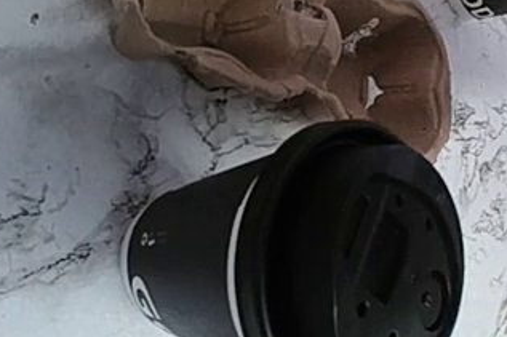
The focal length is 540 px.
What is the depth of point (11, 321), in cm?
19.7
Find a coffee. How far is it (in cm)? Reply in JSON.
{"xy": [303, 269], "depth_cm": 13.1}
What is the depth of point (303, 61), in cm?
25.0
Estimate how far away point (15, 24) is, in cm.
20.8
